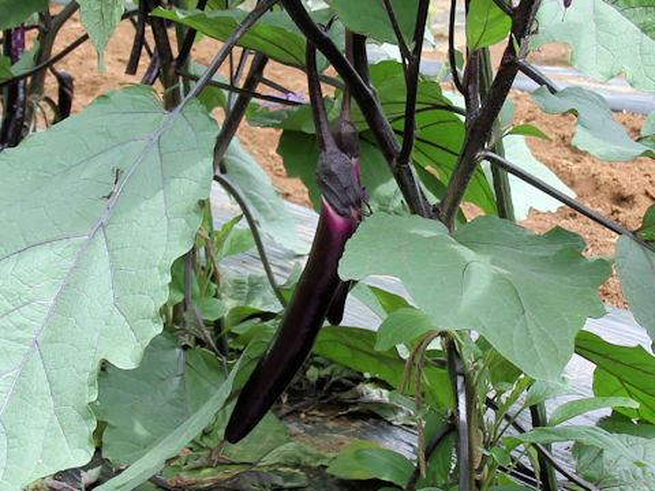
the large green leaf located at <489, 283> range from camera: 89 cm
the long slender eggplant located at <313, 274> span across: 3 cm
camera-to-long slender eggplant located at <313, 274> distance: 106 cm
true length of the long slender eggplant located at <313, 274>: 33 cm
range the large green leaf located at <489, 283> to the long slender eggplant located at <313, 274>: 20 cm
